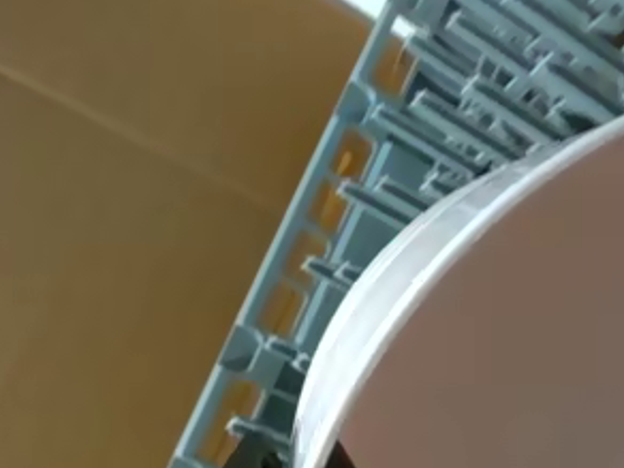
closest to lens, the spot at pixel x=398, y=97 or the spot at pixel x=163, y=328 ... The spot at pixel x=398, y=97.
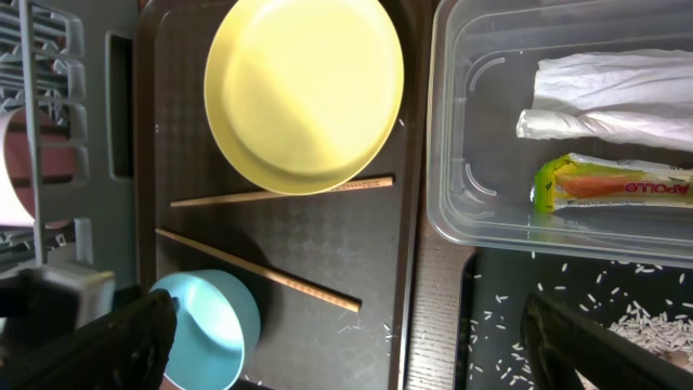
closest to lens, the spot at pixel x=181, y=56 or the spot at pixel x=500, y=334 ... The spot at pixel x=500, y=334.
